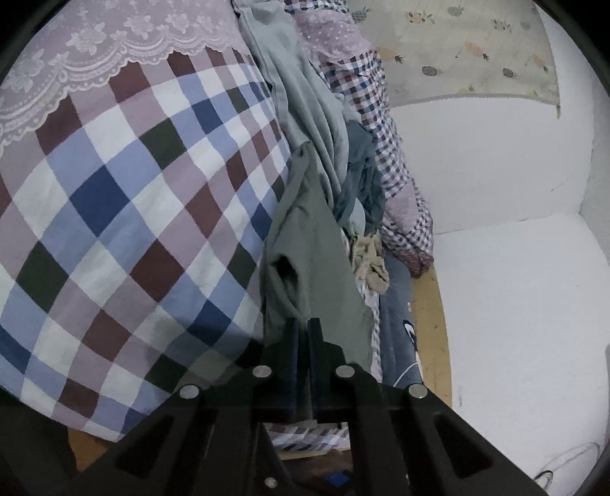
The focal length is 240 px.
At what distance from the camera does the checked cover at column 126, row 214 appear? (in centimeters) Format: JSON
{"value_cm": 8.8}
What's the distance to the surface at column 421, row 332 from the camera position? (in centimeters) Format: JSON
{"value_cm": 121.5}
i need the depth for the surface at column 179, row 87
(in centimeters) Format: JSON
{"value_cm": 10.3}
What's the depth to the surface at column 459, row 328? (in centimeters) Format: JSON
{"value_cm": 118.0}
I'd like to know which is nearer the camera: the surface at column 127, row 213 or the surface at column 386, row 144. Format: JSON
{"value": "surface at column 127, row 213"}
